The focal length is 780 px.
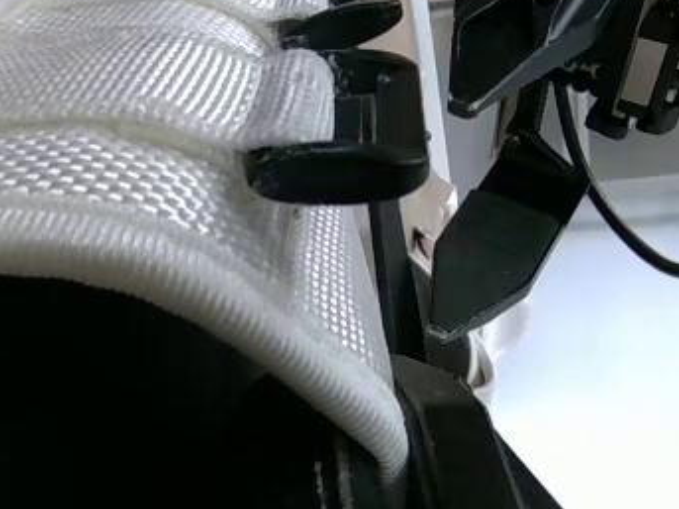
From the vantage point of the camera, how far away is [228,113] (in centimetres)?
7.0

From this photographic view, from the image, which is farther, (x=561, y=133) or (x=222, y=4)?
(x=561, y=133)

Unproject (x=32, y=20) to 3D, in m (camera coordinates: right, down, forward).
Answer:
(-0.037, -0.028, 0.091)

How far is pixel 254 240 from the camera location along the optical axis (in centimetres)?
6.5

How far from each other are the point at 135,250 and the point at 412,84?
0.125ft

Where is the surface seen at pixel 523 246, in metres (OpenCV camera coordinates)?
(0.049, -0.002, 0.213)

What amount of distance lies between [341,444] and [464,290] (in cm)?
14.2

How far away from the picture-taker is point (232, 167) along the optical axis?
6.7cm

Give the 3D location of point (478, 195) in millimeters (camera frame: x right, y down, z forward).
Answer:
(38, -16, 220)

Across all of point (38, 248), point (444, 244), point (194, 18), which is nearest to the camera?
point (38, 248)

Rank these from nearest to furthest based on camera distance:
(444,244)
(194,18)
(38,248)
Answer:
1. (38,248)
2. (194,18)
3. (444,244)

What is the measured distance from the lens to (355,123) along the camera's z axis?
73 mm

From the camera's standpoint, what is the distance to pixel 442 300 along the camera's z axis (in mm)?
200

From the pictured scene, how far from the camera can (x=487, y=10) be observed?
155 mm

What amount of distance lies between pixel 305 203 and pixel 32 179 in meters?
0.022

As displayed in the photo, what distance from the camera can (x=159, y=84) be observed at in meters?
0.071

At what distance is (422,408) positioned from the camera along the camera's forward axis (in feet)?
0.233

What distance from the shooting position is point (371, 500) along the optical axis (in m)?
0.061

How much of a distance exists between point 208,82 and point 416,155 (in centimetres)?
2.2

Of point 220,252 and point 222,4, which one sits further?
point 222,4

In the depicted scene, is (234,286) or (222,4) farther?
(222,4)

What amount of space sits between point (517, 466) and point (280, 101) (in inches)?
1.55
